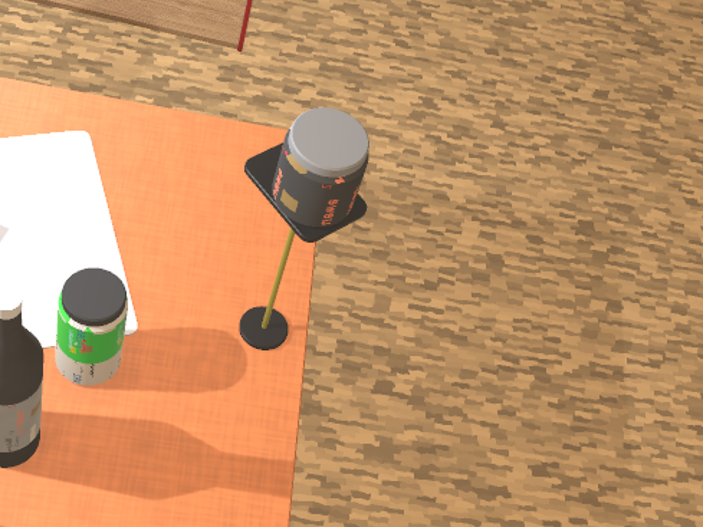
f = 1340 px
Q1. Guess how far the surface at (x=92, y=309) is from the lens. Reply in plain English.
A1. Looking through the camera, the surface at (x=92, y=309) is about 4.9 feet away.

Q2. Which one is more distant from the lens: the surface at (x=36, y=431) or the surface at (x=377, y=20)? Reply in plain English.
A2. Of the surface at (x=36, y=431) and the surface at (x=377, y=20), the one with the larger depth is the surface at (x=377, y=20).

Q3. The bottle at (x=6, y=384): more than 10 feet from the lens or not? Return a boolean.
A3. False

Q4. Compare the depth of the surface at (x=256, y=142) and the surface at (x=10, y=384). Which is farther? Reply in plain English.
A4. Comparing the surface at (x=256, y=142) with the surface at (x=10, y=384), the object at greater depth is the surface at (x=256, y=142).

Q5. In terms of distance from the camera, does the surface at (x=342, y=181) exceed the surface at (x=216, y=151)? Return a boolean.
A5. False

